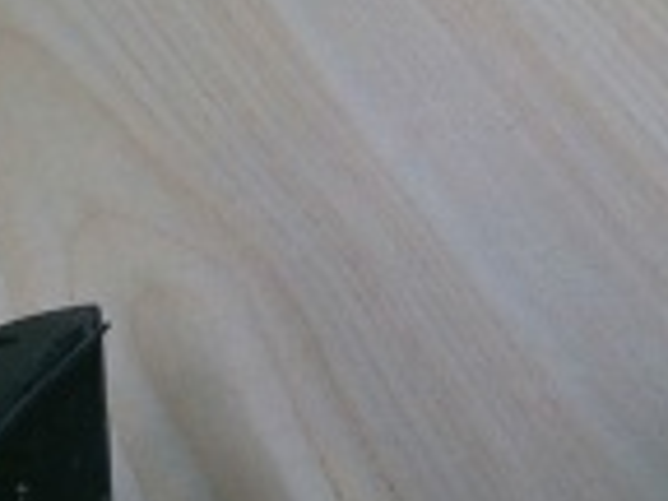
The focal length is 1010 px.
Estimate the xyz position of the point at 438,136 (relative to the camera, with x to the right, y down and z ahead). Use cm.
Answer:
(1.4, -1.5, 13.5)

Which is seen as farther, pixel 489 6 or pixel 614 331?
pixel 489 6

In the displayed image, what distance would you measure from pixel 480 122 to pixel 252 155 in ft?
0.101

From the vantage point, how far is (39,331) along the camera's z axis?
0.282 ft

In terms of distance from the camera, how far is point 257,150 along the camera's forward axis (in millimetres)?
136

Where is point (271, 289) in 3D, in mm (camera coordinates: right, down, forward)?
(-7, 5, 125)

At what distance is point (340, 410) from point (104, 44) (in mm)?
66

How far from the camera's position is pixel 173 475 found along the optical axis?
11.4 centimetres

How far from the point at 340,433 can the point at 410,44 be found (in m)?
0.058

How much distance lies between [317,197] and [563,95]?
0.121ft

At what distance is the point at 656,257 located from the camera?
124 millimetres

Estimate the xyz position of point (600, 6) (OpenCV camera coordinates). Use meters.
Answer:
(0.039, -0.035, 0.145)

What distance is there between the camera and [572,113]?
13.6 centimetres

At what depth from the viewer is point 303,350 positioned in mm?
120

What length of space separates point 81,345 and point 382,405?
4.2cm

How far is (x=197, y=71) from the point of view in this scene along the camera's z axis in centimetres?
14.3

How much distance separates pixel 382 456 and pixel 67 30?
0.079 m

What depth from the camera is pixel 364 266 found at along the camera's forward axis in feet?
0.412

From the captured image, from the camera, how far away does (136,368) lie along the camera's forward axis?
0.396ft
